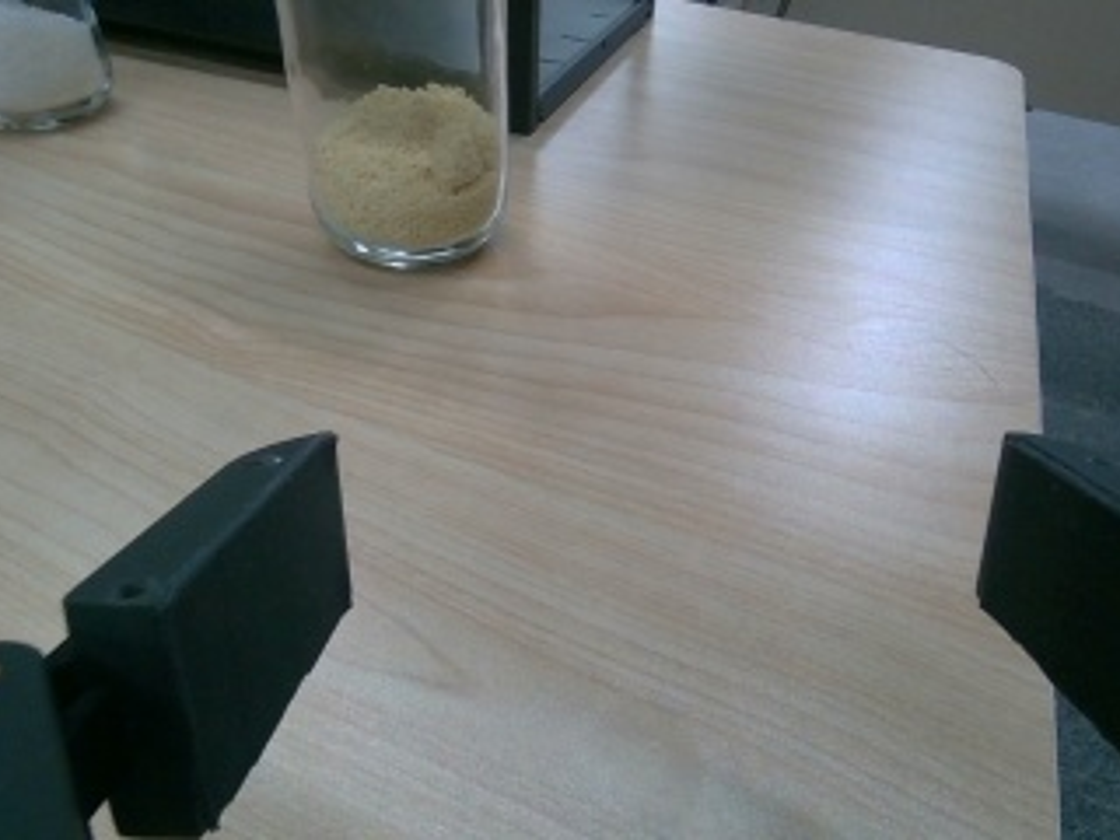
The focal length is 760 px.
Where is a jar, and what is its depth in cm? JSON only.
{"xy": [393, 61], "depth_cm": 19.0}
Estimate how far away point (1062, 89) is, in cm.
132.2
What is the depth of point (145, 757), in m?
0.061
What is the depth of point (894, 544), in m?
0.167
